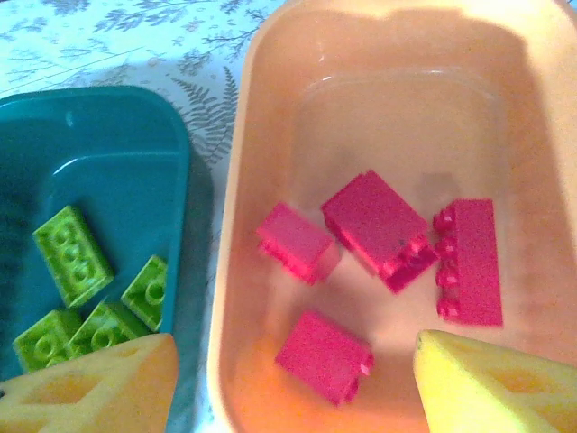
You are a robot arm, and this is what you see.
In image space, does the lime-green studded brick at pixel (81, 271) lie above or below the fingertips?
The lime-green studded brick at pixel (81, 271) appears above the fingertips in the image.
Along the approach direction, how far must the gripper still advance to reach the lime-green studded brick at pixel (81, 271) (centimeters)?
I'd say 13.0 centimeters.
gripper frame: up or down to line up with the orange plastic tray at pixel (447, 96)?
In the tool frame, pointing straight at the orange plastic tray at pixel (447, 96) requires the gripper to move up.
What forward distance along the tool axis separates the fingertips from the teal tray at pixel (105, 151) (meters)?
I'd say 0.186 meters.
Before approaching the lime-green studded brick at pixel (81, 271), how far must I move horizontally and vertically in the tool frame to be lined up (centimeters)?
You'd move 14.2 centimeters to the left and 6.2 centimeters down.
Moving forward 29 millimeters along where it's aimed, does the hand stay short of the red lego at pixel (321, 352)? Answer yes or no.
yes
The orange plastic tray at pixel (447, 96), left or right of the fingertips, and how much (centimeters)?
About 10.1 centimeters to the right.
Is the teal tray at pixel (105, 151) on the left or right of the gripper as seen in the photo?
Left.
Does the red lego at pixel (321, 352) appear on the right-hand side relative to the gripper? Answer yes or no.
yes
